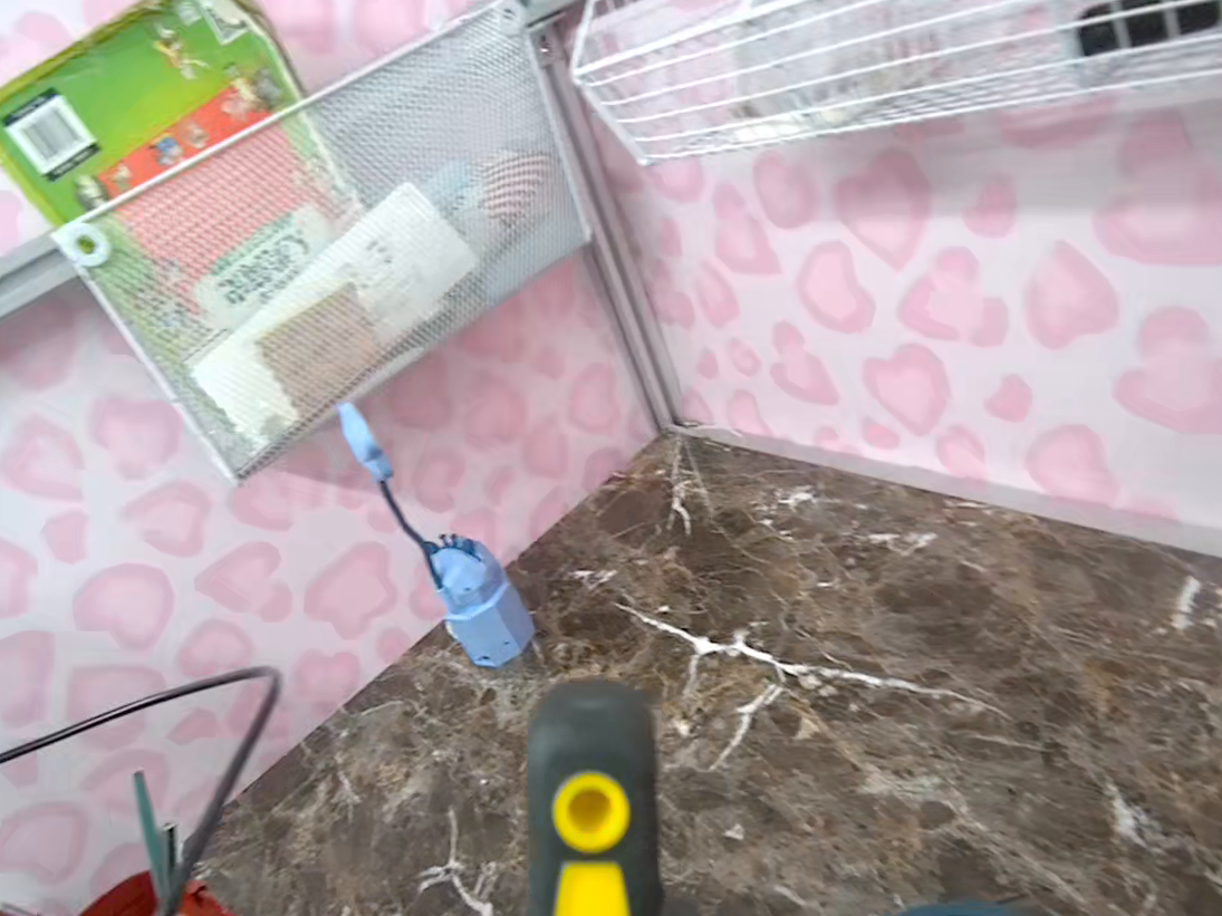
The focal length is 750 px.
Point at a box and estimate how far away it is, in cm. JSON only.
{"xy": [174, 74], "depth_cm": 48.2}
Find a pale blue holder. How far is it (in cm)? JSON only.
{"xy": [487, 613], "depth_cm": 59.8}
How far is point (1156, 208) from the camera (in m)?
0.392
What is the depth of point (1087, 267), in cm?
43.3
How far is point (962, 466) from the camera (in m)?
0.578
